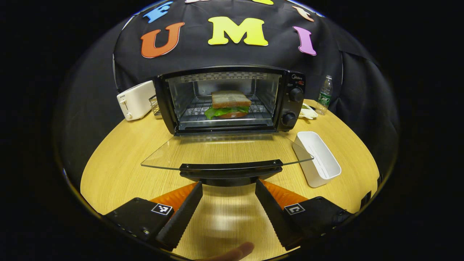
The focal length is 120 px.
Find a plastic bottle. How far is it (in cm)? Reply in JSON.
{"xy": [324, 98], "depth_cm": 35.3}
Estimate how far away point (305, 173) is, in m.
0.186
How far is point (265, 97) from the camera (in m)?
0.307
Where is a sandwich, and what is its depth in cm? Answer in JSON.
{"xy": [231, 102], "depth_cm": 27.0}
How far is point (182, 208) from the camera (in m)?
0.073
